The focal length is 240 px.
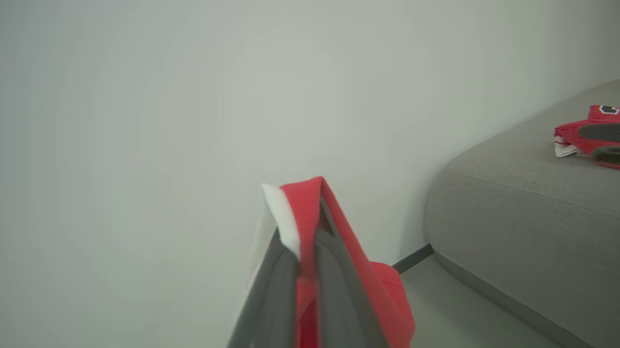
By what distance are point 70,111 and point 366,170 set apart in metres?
0.50

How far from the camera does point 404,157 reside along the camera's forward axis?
0.55m

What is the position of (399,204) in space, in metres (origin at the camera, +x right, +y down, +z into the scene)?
(0.225, 0.093, 0.592)

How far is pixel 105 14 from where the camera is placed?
0.913ft

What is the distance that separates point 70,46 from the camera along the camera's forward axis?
0.899ft

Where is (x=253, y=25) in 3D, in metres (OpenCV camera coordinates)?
(-0.085, -0.215, 0.348)

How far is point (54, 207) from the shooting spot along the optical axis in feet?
1.04

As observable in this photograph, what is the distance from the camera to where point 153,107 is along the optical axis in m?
0.33

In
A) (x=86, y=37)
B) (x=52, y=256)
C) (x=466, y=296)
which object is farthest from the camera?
(x=466, y=296)

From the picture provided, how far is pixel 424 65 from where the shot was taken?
1.618ft

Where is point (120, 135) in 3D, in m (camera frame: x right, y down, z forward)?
(-0.271, -0.047, 0.327)

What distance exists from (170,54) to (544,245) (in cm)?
64.3

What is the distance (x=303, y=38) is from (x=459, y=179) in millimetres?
425

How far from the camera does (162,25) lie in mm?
305

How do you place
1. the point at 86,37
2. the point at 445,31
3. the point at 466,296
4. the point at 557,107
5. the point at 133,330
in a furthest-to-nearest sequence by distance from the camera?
1. the point at 557,107
2. the point at 466,296
3. the point at 445,31
4. the point at 133,330
5. the point at 86,37

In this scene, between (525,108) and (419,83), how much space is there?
0.45m

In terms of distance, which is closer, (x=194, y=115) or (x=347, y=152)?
(x=194, y=115)

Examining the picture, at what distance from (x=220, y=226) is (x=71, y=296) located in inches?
10.18

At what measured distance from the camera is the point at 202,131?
36.8cm

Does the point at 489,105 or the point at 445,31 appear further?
the point at 489,105

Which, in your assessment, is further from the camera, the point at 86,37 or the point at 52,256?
the point at 52,256

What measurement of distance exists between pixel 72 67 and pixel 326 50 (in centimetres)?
36.1

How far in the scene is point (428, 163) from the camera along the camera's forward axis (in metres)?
0.59
